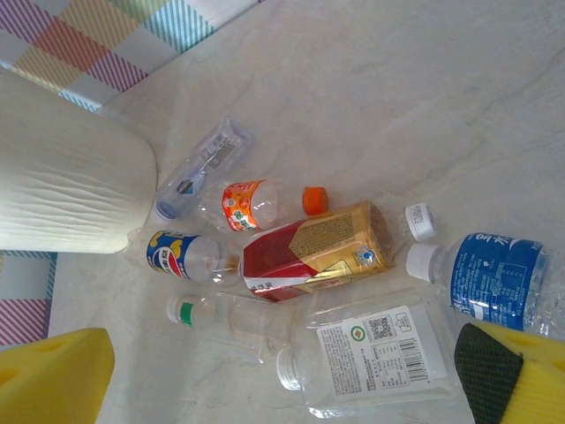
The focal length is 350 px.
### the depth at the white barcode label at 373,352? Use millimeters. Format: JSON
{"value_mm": 276}

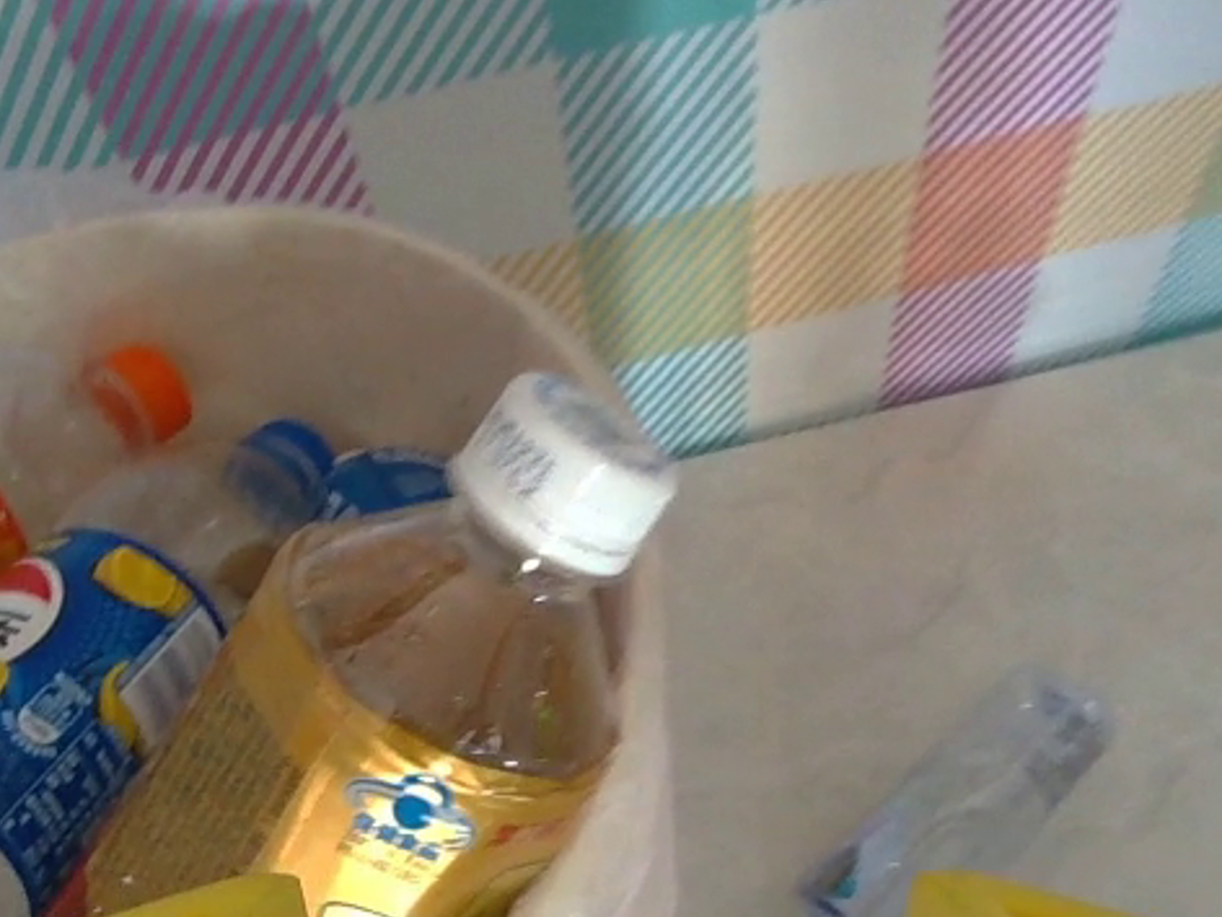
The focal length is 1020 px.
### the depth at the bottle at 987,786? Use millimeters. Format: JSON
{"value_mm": 422}

